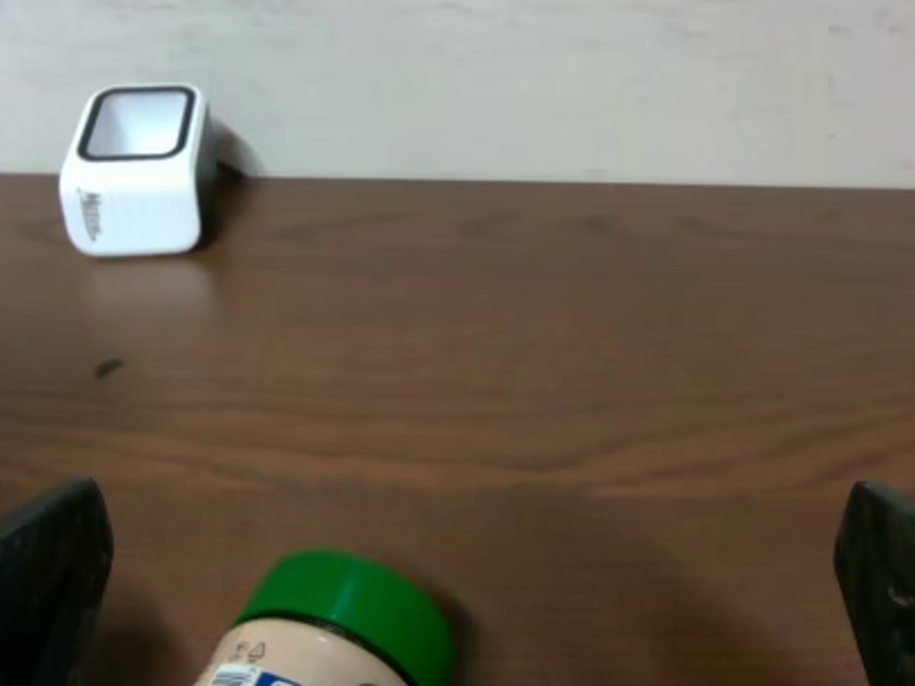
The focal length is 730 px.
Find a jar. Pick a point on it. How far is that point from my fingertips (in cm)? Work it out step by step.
Where the fingertips would meet: pixel (463, 547), depth ≈ 9.5 cm
Jar: pixel (341, 626), depth ≈ 19.5 cm
Forward = object depth − fingertip depth = 19.5 − 9.5 = 10.0 cm
Right of the fingertips ≈ -3.3 cm
Down from the fingertips ≈ 5.9 cm
Straight-line distance = √(forward² + right² + down²) = √(10.0² + (-3.3)² + 5.9²) = 12.1 cm
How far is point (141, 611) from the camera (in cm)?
26.9
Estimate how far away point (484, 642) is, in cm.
26.0
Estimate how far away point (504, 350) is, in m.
0.413
